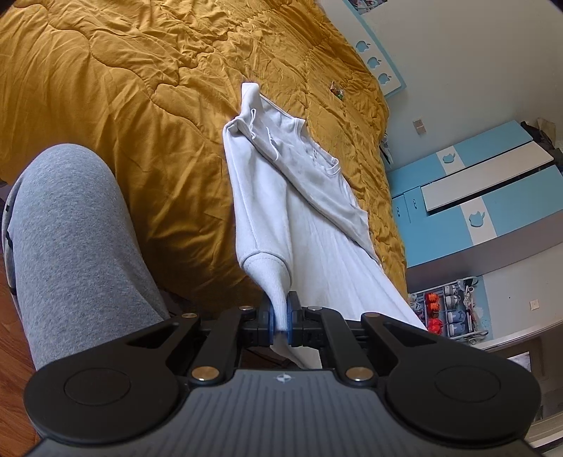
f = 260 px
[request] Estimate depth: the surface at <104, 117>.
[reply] About 211 millimetres
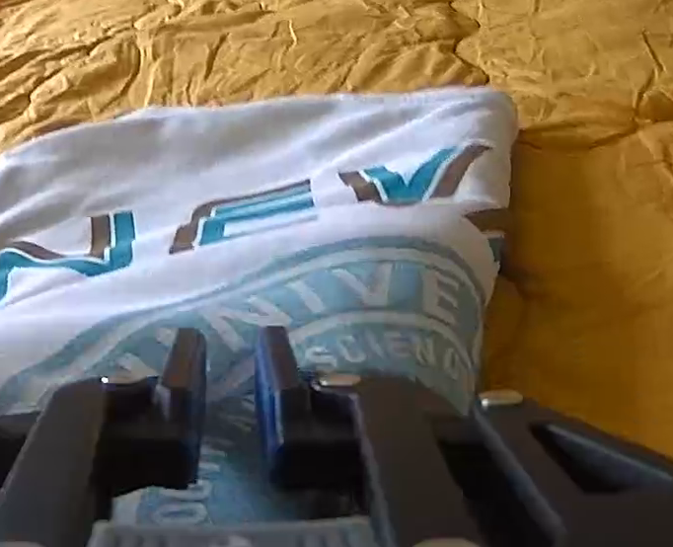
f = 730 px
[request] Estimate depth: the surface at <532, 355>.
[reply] About 228 millimetres
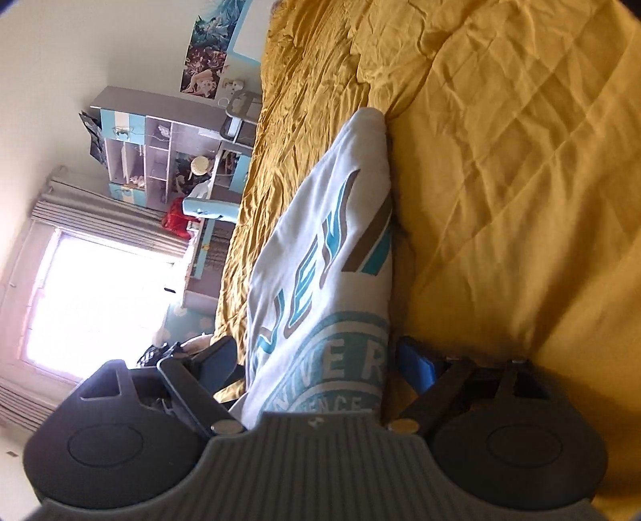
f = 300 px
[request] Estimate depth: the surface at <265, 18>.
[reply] About 1265 millimetres
